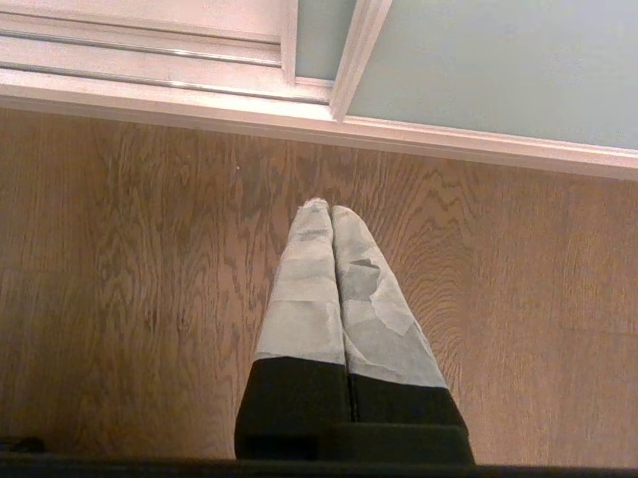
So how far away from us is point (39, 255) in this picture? The distance between the lens and point (39, 255) is 0.545 metres.
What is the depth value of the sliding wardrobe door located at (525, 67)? The sliding wardrobe door located at (525, 67) has a depth from the camera of 0.366 metres.
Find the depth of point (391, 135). Point (391, 135) has a depth from the camera of 0.537 metres.
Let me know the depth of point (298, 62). The picture puts point (298, 62) at a depth of 0.459 metres.
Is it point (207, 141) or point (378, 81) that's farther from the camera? Between point (207, 141) and point (378, 81), the greater distance from the camera belongs to point (207, 141).
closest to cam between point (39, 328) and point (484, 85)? From the camera's viewpoint, the closer of point (39, 328) and point (484, 85) is point (484, 85).
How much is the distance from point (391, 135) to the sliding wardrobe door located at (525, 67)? The sliding wardrobe door located at (525, 67) lies at a distance from point (391, 135) of about 0.190 metres.
